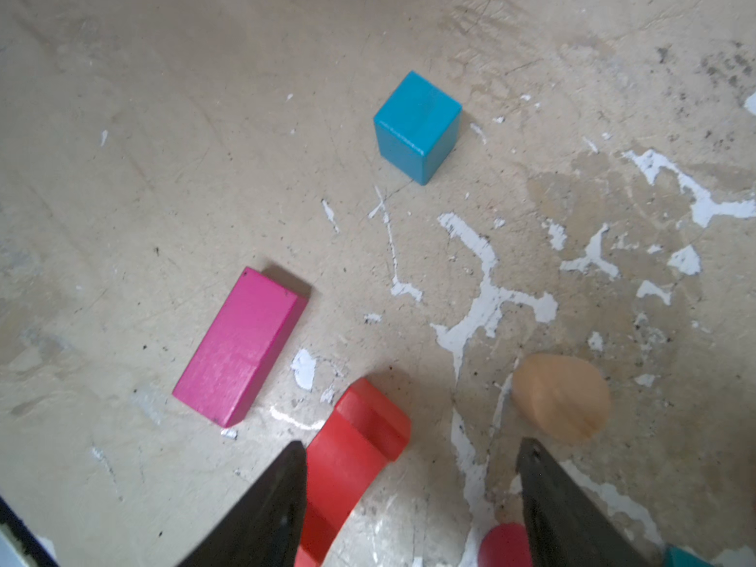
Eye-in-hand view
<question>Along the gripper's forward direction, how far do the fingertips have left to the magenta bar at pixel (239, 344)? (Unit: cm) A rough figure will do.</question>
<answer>6 centimetres</answer>
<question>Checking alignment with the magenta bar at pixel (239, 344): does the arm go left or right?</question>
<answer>Left</answer>
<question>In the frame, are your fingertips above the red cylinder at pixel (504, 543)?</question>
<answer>Yes</answer>
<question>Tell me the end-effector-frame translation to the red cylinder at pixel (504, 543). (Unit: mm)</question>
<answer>Right: 39 millimetres; down: 65 millimetres; forward: 11 millimetres</answer>
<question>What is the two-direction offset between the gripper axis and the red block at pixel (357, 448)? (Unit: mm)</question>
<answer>Left: 19 millimetres; down: 24 millimetres</answer>
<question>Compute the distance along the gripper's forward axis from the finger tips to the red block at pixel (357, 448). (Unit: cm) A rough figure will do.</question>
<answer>2 centimetres</answer>
